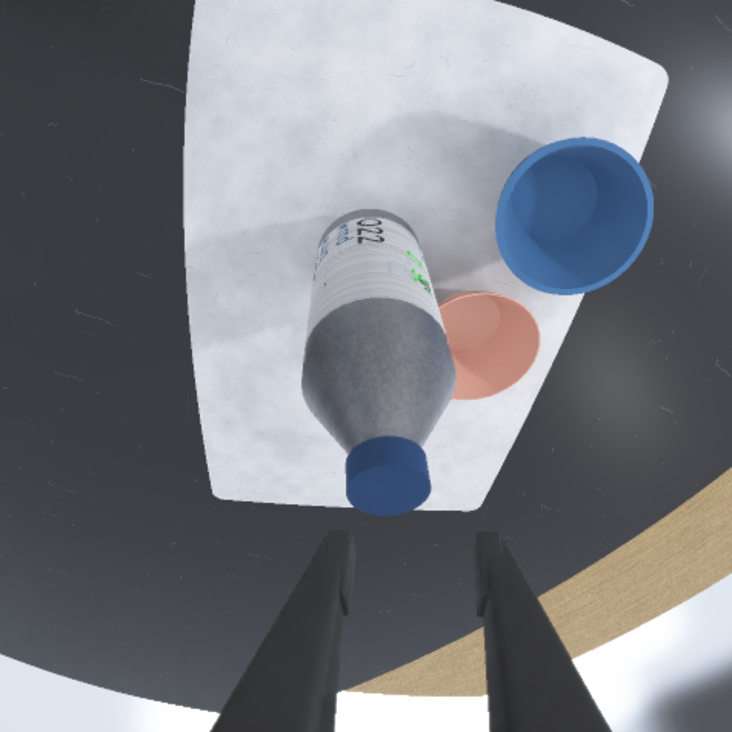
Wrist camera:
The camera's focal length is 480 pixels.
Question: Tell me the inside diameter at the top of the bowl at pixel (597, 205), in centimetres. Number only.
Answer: 9.0

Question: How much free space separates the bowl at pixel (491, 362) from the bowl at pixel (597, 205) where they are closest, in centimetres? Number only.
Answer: 1.5

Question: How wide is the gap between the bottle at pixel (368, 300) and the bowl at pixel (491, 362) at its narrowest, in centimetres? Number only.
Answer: 0.6

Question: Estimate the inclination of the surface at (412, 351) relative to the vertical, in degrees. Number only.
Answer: 29

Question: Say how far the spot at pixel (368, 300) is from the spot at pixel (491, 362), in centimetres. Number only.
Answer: 16.9

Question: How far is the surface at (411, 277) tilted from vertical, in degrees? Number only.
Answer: 0

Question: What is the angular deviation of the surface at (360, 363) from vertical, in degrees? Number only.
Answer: 29

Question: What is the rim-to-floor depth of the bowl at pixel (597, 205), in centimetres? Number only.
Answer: 3.8

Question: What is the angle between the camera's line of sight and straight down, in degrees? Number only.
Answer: 38

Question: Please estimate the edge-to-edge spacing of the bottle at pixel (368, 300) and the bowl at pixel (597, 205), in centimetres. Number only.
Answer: 4.2

